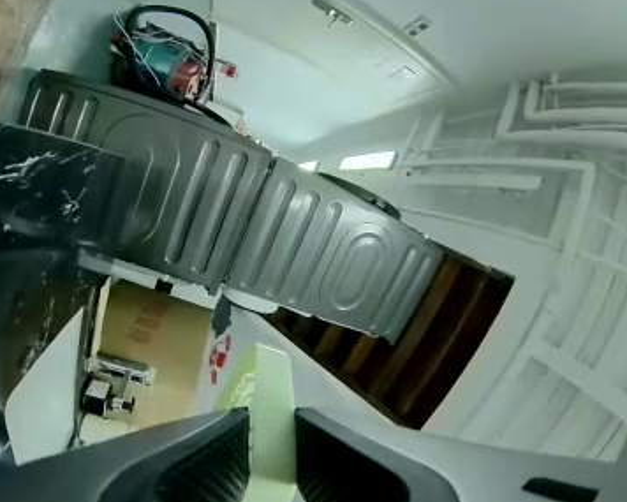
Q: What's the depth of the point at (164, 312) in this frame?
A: ~93.4 cm
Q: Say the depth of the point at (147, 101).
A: ~66.9 cm
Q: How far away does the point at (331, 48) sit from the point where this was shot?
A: ~224.3 cm
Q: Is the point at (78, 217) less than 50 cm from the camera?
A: Yes
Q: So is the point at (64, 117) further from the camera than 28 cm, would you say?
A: Yes
